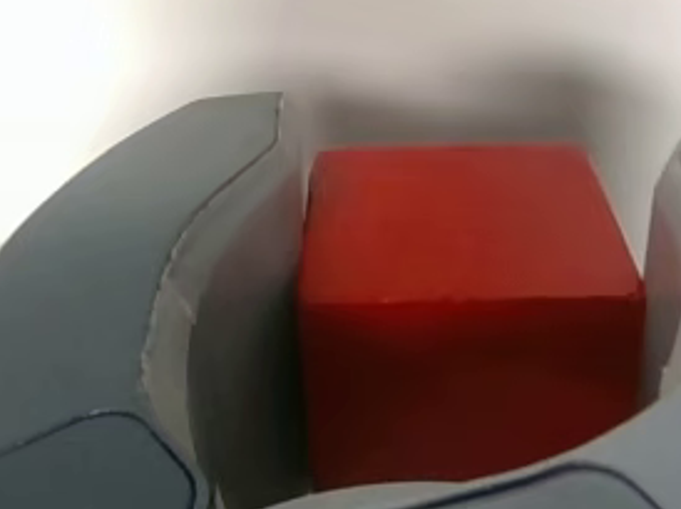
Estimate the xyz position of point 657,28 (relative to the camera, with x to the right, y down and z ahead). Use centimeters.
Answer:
(6.2, -4.5, 19.1)

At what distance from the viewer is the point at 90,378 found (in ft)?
0.258

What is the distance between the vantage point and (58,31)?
0.604 feet

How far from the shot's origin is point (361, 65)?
0.628ft

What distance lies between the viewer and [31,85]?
0.189 meters

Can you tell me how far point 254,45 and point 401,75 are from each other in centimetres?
3.0

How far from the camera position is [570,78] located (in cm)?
19.5

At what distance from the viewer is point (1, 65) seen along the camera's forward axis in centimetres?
18.6

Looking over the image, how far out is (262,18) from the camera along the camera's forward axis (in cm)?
18.5

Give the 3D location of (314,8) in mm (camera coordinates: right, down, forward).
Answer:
(-5, -48, 185)

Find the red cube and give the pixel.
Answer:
(470, 304)

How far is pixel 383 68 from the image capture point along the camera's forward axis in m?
0.192
